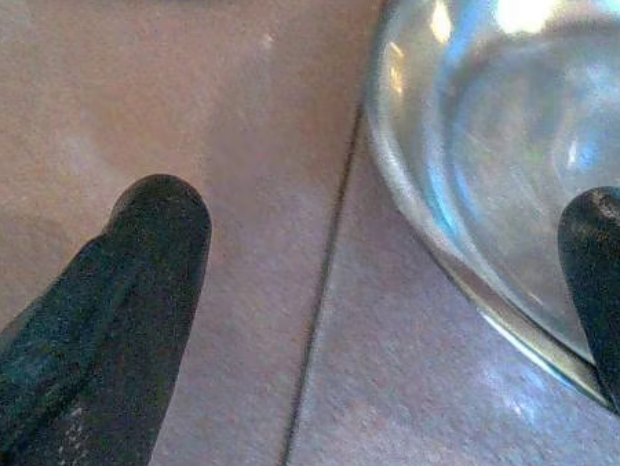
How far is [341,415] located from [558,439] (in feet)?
0.151

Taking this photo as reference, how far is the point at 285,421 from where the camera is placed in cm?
12.1

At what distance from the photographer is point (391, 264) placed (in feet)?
0.467

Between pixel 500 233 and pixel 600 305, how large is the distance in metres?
0.047

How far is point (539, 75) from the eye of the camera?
159mm

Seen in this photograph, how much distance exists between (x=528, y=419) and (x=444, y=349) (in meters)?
0.023

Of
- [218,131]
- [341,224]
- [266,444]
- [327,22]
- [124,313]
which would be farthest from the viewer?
[327,22]

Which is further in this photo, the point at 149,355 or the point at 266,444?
the point at 266,444

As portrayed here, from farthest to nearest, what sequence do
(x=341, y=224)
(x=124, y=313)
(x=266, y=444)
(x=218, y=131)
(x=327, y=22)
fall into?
(x=327, y=22), (x=218, y=131), (x=341, y=224), (x=266, y=444), (x=124, y=313)

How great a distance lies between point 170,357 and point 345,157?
9.5 cm

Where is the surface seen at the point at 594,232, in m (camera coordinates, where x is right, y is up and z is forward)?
(0.047, 0.000, 0.088)

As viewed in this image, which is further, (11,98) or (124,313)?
(11,98)

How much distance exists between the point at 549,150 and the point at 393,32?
0.176ft

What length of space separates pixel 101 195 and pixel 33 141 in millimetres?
33

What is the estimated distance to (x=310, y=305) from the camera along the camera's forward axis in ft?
0.447

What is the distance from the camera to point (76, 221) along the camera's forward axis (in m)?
0.154

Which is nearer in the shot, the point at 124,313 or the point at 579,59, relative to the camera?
the point at 124,313

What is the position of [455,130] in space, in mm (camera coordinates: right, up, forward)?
(40, 28, 147)

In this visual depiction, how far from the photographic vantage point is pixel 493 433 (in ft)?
0.384

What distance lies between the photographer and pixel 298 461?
4.61 inches

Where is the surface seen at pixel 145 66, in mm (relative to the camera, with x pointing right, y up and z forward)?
(-56, 57, 189)

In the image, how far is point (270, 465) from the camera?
4.60 inches

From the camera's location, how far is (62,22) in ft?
0.670
